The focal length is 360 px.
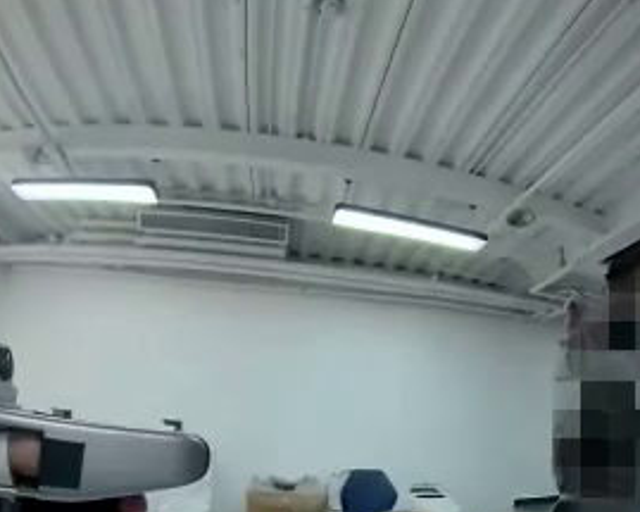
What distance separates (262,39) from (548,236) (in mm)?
2870

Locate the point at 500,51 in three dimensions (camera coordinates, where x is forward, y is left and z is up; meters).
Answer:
(1.696, -0.884, 1.100)

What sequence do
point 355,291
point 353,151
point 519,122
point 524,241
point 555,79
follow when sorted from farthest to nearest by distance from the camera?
point 355,291
point 524,241
point 353,151
point 519,122
point 555,79

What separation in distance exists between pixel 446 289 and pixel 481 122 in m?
1.843

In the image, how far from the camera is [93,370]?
3265 mm

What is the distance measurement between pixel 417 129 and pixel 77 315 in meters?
3.641

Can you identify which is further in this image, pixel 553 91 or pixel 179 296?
pixel 179 296

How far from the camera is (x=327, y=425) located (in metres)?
3.279

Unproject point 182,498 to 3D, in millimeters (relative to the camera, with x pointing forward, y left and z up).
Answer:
(2465, 1217, -1944)

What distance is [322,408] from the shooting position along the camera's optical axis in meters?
3.346

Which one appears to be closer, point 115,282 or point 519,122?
point 519,122

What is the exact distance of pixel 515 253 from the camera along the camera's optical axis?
335.1 cm

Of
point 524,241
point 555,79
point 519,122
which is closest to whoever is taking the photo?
point 555,79

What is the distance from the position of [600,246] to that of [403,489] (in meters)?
2.997

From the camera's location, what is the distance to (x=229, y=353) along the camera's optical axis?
3.473 metres

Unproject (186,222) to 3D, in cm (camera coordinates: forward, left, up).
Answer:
(308.6, 113.2, 31.0)

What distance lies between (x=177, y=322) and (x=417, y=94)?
2.955 metres

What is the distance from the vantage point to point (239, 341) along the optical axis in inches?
139.02

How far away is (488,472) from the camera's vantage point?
125.80 inches

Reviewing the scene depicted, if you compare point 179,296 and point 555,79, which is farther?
point 179,296

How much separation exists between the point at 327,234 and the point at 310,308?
785mm

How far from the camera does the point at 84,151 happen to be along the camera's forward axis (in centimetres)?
233.6

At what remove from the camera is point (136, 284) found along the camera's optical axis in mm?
3644
